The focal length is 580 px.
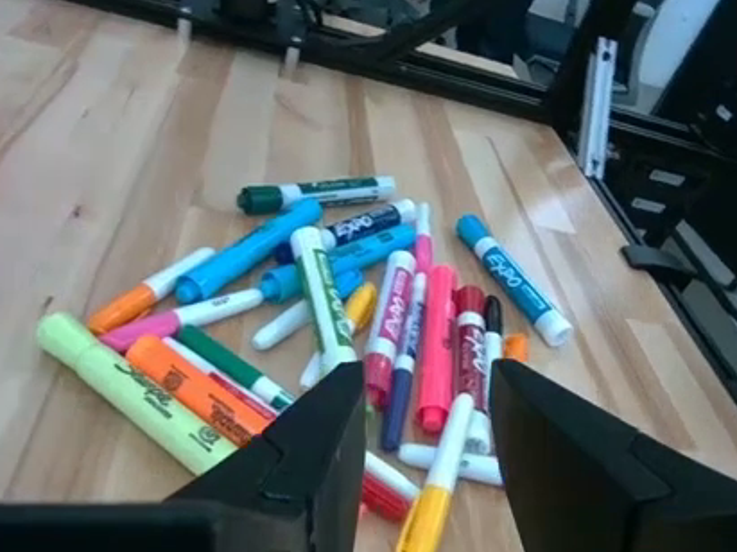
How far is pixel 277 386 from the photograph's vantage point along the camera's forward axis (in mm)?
270

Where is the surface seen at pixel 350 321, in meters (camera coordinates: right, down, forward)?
(-0.010, 0.025, 0.314)

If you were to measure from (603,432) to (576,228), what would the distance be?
452 mm

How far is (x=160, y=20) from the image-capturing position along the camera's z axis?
1.876ft

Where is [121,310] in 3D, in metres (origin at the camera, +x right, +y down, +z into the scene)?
(-0.117, 0.017, 0.277)

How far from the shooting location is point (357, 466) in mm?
90

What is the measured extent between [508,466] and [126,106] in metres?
0.431

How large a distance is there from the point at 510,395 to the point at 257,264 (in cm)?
26.8

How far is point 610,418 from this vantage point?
79mm

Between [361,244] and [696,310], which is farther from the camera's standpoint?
[696,310]

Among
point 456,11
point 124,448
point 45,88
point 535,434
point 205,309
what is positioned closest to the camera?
point 535,434

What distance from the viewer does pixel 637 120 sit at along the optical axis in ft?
2.314

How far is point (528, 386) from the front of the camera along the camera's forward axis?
9.2cm

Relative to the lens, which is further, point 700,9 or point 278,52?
point 700,9

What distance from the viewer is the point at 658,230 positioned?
76.5 centimetres

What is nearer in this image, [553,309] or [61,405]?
[61,405]

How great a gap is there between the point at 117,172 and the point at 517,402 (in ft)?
1.147

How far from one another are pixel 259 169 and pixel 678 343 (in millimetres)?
326

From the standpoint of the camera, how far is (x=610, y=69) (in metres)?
0.611

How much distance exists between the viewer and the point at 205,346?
276 millimetres

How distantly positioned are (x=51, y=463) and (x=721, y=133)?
78.6cm

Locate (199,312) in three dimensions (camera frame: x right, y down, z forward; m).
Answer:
(-0.084, 0.018, 0.290)

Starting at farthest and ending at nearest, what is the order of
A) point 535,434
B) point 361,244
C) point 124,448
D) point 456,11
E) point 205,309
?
point 456,11 → point 361,244 → point 205,309 → point 124,448 → point 535,434
